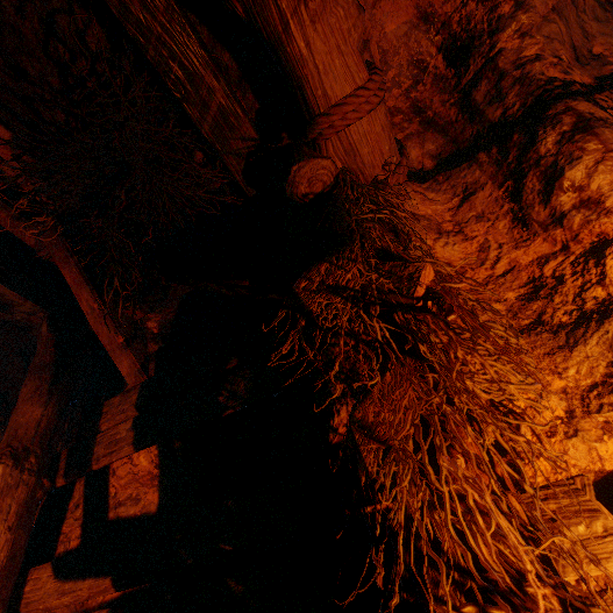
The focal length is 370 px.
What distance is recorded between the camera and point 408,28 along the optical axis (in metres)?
2.29

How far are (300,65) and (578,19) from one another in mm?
1685

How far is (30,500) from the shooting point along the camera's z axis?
2191 mm

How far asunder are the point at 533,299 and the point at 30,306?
3841 mm

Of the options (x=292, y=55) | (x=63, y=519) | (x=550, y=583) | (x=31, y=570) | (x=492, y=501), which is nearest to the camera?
(x=550, y=583)

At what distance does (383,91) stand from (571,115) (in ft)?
2.85

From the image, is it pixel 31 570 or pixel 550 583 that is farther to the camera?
pixel 31 570

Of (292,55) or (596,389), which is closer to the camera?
(596,389)

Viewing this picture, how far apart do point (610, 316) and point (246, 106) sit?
2.19 m

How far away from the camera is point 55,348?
9.52 feet

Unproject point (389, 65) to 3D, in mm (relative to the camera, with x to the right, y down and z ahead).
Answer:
(490, -1435, 2335)

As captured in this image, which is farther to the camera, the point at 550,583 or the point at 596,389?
the point at 596,389

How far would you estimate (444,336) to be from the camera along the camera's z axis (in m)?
1.37

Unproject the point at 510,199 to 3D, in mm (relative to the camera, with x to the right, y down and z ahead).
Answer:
(1053, -548, 2015)

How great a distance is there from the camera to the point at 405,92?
2.38 meters

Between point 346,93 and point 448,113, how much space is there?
2.65 feet

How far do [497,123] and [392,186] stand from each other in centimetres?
66

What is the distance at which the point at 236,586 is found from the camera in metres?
1.48

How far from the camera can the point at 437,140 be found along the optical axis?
235cm

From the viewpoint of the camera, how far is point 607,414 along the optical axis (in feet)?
4.83

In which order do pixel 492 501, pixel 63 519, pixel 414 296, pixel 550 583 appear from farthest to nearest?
pixel 63 519, pixel 414 296, pixel 492 501, pixel 550 583

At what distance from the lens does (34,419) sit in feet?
8.18

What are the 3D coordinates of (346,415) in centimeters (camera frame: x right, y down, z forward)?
(22, 61, 204)
